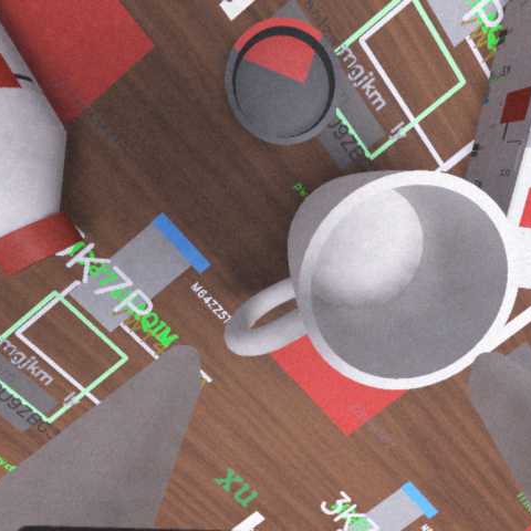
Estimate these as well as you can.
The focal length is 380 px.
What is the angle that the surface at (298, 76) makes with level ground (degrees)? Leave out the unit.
0
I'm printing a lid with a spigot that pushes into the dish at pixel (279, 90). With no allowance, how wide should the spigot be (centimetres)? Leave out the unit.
4
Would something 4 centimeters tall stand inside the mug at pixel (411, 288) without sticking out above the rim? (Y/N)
Y
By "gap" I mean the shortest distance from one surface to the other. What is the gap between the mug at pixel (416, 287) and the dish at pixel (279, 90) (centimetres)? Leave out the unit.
2
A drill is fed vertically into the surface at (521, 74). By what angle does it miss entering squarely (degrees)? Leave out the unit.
90
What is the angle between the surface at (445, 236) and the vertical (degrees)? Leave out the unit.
2
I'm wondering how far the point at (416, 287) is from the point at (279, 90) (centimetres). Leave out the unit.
11
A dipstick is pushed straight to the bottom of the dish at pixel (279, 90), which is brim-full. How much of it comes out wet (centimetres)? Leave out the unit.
1
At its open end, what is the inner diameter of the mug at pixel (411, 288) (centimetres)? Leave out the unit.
7
